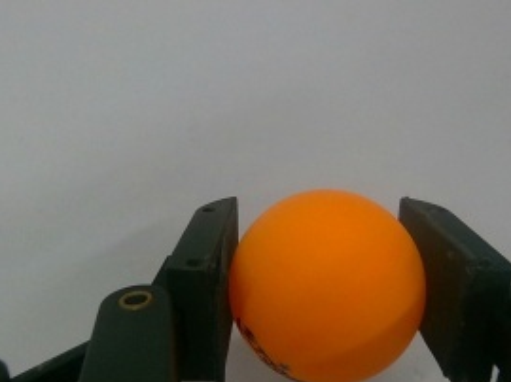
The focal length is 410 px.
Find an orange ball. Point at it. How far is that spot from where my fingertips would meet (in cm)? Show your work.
Where the fingertips would meet: pixel (313, 234), depth ≈ 11.2 cm
Orange ball: pixel (328, 271), depth ≈ 7.9 cm
Forward = object depth - fingertip depth = 7.9 - 11.2 = -3.3 cm
Right of the fingertips ≈ 0.0 cm
Down from the fingertips ≈ 0.7 cm
Distance = sqrt(forward^2 + right^2 + down^2) = sqrt((-3.3)^2 + 0.0^2 + 0.7^2) = 3.4 cm
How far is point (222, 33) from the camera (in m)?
0.20
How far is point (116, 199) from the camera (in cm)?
14.6
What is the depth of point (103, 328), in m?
0.07
